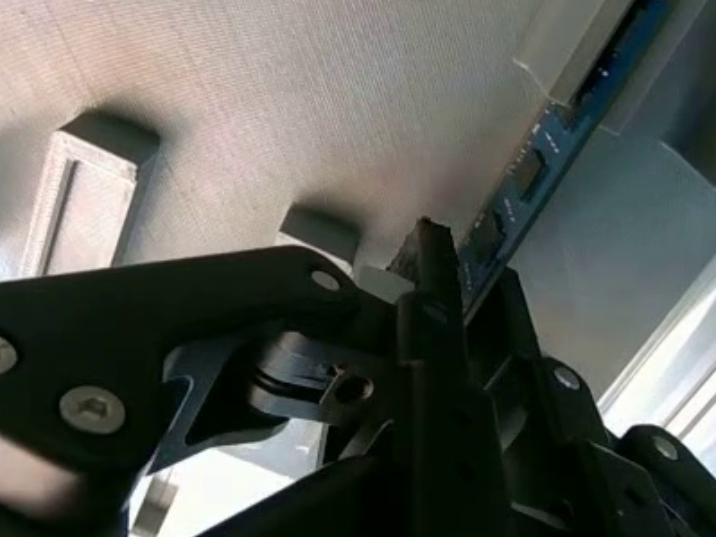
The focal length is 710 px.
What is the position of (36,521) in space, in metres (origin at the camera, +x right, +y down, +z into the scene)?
(-0.033, 0.026, 0.073)

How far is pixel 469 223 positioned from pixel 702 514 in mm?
78

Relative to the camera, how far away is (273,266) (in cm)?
11.5

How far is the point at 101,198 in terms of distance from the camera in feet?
0.499

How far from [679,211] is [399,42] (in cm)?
7.1

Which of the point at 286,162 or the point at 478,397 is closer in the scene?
the point at 478,397

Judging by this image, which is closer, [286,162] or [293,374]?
[293,374]

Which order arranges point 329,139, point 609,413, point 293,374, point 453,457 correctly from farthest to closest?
1. point 609,413
2. point 329,139
3. point 293,374
4. point 453,457

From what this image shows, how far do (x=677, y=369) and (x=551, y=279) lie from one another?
46 mm

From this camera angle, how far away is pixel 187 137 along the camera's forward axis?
15.4cm

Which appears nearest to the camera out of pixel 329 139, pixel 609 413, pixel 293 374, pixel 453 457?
pixel 453 457

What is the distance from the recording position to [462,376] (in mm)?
103

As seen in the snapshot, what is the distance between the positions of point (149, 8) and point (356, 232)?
60 millimetres

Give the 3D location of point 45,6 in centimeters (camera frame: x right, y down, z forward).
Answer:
(-6.0, -5.1, 14.5)

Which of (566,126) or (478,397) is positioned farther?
(566,126)

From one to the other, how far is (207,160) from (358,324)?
0.059 meters

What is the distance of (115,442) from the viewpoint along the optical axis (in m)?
0.075

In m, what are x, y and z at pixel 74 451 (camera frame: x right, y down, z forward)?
(-0.028, 0.018, 0.071)

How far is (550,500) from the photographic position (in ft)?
0.323

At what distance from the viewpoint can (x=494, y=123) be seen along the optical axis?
5.82 inches

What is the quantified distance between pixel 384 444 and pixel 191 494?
13.3cm

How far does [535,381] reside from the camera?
120mm

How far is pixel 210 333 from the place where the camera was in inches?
3.82
